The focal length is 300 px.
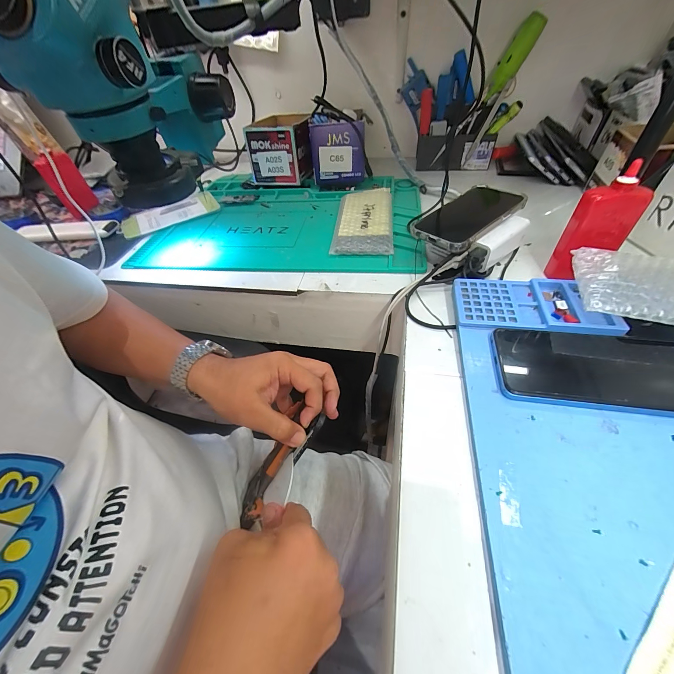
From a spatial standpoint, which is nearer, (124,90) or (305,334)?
(124,90)

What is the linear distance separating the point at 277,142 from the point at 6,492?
1.894 ft

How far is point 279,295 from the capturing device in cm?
39.6

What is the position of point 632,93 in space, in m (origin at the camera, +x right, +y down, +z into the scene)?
(0.421, -0.347, 0.421)

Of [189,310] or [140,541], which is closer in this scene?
[140,541]

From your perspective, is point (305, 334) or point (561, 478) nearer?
point (561, 478)

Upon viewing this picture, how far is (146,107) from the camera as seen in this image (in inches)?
12.21

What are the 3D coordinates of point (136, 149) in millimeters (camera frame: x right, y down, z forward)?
(-232, -217, 342)

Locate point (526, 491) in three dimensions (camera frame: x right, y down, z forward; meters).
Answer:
(0.132, 0.107, 0.205)

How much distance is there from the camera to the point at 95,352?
0.335m

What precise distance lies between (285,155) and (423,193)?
0.263 m

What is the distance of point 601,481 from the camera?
0.207 m

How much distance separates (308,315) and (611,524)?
0.348m

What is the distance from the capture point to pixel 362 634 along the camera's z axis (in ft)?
2.369

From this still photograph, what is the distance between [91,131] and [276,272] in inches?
9.20

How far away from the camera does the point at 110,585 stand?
188 mm

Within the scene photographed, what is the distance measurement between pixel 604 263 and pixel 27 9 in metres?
0.505

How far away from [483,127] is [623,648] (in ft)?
2.209

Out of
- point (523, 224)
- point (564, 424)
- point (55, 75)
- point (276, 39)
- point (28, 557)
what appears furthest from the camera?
point (276, 39)

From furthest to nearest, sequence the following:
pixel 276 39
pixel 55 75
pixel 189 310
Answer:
pixel 276 39 → pixel 189 310 → pixel 55 75

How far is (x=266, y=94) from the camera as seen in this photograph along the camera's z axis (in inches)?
26.16

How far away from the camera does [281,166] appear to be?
0.557 metres

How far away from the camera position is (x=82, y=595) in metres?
0.178
